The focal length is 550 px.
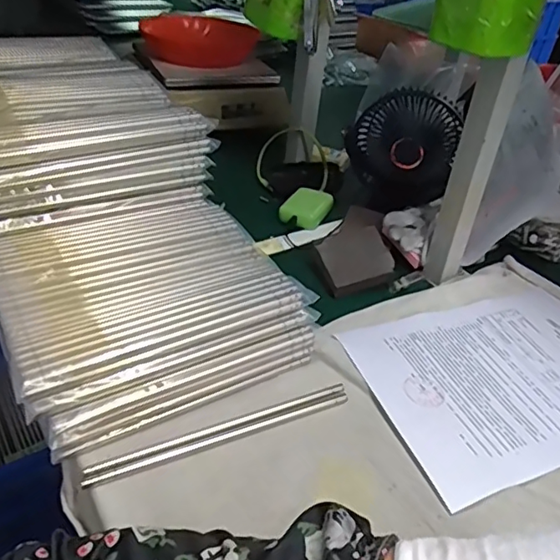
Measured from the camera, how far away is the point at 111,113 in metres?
0.574

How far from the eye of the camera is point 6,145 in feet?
1.609

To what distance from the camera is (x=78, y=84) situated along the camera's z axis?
0.624 meters

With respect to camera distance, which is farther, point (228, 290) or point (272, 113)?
point (272, 113)

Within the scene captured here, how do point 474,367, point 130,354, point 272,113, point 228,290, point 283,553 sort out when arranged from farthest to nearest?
point 272,113
point 474,367
point 228,290
point 130,354
point 283,553

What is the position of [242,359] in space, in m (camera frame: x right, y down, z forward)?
(-0.033, 0.070, 0.487)

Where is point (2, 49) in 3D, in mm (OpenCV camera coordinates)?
(-367, -305, 735)

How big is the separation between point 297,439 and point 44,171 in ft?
1.086

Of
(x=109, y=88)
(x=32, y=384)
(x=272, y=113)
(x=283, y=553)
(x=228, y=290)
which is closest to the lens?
(x=283, y=553)

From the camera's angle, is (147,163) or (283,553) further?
(147,163)

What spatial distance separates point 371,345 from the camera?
0.559 meters

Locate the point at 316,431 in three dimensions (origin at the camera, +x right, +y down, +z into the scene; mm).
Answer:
(32, 132, 478)

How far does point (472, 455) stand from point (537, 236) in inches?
14.73

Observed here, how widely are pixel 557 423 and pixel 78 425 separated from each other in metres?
0.417

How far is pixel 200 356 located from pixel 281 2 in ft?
1.447

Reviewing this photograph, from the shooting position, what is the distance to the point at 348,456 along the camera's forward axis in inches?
18.13

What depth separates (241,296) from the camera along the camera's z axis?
49.0 centimetres

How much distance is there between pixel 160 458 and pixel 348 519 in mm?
235

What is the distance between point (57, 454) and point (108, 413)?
0.147ft

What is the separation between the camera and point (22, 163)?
1.617ft

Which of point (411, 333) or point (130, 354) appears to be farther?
point (411, 333)

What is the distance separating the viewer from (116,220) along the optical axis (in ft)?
1.835

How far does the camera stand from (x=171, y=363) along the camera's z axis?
0.446 m
